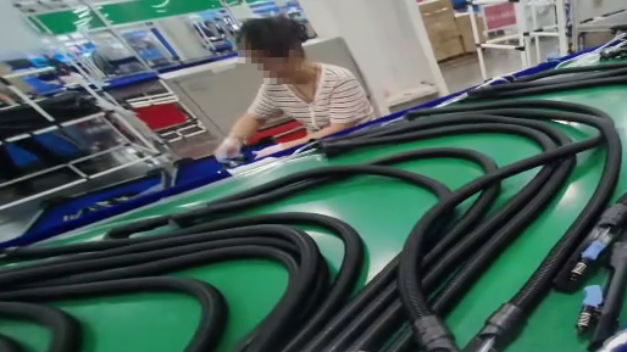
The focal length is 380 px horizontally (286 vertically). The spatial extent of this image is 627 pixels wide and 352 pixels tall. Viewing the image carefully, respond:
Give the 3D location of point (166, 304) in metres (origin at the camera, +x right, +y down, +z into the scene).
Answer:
(-0.260, 0.328, 0.874)

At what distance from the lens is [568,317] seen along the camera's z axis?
390 mm

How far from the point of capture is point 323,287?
2.193ft

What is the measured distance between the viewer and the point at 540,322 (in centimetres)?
40.7

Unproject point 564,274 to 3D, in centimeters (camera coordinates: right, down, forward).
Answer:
(32.5, 17.7, 43.9)

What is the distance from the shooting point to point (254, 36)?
1638mm

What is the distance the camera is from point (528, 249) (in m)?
0.564

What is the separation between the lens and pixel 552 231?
0.602m

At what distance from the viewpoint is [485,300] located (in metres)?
0.482

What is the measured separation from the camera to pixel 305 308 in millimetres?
615

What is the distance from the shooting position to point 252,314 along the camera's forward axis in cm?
70.0
